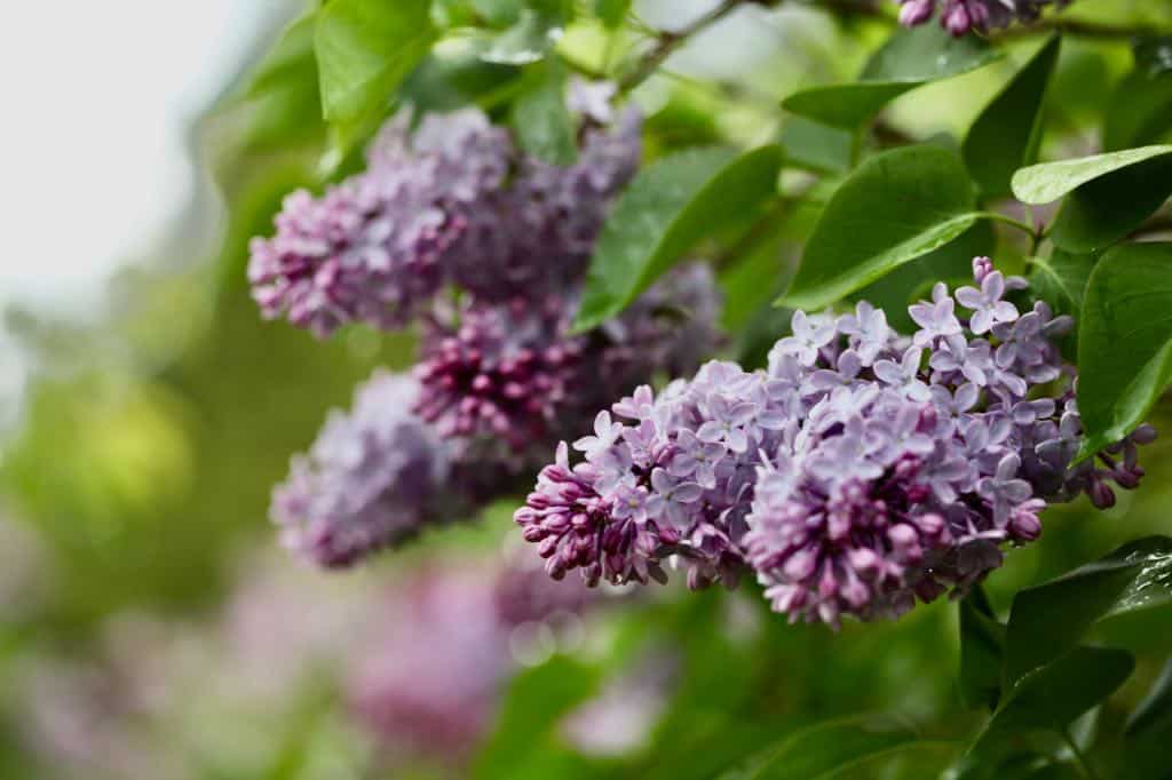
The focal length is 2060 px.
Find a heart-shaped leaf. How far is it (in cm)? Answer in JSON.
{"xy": [883, 222], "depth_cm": 45.8}
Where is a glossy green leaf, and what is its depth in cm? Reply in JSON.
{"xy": [892, 77], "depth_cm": 49.3}
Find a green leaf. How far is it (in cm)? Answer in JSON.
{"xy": [671, 221], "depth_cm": 51.6}
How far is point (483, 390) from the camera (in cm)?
53.9
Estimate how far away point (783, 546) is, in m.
0.387
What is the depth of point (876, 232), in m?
0.457
